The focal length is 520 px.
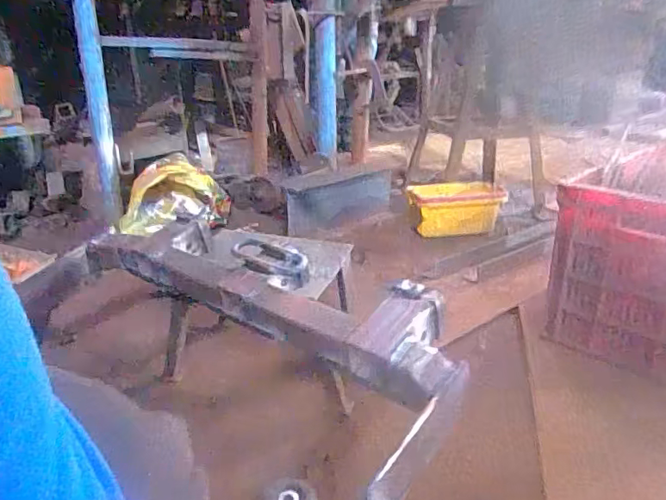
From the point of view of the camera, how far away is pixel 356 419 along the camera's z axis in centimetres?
90.4

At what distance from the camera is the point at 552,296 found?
1082 mm

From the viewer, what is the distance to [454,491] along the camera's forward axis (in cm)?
77.8

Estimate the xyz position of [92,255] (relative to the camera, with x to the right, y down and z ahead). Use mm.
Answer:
(-437, 10, 915)

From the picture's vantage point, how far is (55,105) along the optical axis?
5.975 feet

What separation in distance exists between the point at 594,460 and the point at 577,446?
1.38 inches

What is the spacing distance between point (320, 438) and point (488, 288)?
70.9 cm

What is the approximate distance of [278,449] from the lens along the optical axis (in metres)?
0.857

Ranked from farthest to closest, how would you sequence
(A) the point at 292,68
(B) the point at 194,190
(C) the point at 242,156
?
1. (C) the point at 242,156
2. (A) the point at 292,68
3. (B) the point at 194,190

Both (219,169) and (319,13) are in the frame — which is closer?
(319,13)

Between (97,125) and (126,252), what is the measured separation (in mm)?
958

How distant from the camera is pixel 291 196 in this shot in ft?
5.496

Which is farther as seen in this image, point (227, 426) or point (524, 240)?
point (524, 240)

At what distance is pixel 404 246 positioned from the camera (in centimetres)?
197.1

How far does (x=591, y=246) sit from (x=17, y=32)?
1.756m

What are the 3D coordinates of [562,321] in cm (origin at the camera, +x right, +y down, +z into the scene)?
(47.0, 14.8, 108.5)

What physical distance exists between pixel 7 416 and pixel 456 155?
259.3 cm

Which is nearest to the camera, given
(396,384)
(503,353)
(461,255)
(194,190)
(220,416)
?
(396,384)

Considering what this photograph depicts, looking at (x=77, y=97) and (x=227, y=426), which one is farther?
(x=77, y=97)

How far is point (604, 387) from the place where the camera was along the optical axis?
0.974 meters

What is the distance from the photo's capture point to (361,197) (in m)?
1.786

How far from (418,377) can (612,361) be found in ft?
2.157

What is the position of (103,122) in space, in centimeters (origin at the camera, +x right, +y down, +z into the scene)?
(-73.9, -41.0, 162.3)
